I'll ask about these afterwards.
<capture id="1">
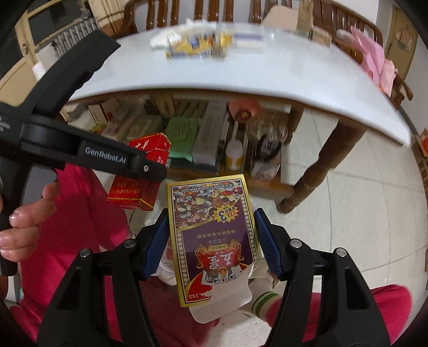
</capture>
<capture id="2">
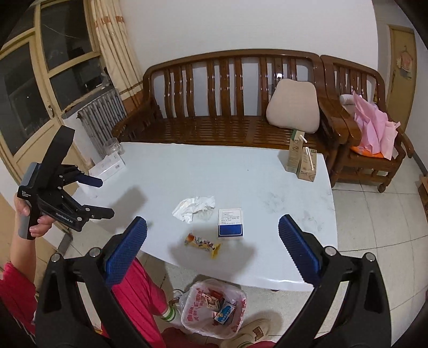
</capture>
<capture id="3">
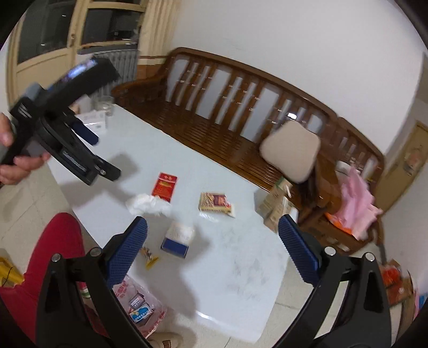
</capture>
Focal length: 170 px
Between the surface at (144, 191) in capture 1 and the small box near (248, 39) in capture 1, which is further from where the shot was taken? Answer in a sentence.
As for the small box near (248, 39) in capture 1 and the surface at (144, 191) in capture 1, the farther away is the small box near (248, 39) in capture 1.
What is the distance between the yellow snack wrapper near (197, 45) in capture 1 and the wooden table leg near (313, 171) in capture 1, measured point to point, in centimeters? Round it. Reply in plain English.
Straight-line distance, the yellow snack wrapper near (197, 45) in capture 1 to the wooden table leg near (313, 171) in capture 1: 34 cm.
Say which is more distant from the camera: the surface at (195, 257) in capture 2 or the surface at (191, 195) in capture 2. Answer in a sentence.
Of the two, the surface at (195, 257) in capture 2 and the surface at (191, 195) in capture 2, the farther is the surface at (191, 195) in capture 2.
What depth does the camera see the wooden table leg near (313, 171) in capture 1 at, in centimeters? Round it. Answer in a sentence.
From where the picture was taken, the wooden table leg near (313, 171) in capture 1 is about 34 cm away.
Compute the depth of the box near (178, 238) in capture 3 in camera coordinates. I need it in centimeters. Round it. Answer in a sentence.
The box near (178, 238) in capture 3 sits 35 cm from the camera.
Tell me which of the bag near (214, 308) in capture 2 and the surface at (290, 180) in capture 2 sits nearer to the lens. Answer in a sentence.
The nearer to the camera, of the bag near (214, 308) in capture 2 and the surface at (290, 180) in capture 2, is the surface at (290, 180) in capture 2.
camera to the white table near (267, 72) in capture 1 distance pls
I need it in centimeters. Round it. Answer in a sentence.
From the look of it, the white table near (267, 72) in capture 1 is 15 cm from the camera.
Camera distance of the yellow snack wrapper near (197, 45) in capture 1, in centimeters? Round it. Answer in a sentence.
In camera coordinates, the yellow snack wrapper near (197, 45) in capture 1 has a depth of 16 cm.
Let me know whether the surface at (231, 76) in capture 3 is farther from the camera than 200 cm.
no
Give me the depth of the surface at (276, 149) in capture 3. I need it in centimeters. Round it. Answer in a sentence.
The distance from the camera to the surface at (276, 149) in capture 3 comes out to 109 cm.
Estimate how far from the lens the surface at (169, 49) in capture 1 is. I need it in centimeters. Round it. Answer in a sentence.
The range from the camera to the surface at (169, 49) in capture 1 is 17 cm.
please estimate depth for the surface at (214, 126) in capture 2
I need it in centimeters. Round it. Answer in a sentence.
Measured from the camera, the surface at (214, 126) in capture 2 is 127 cm away.
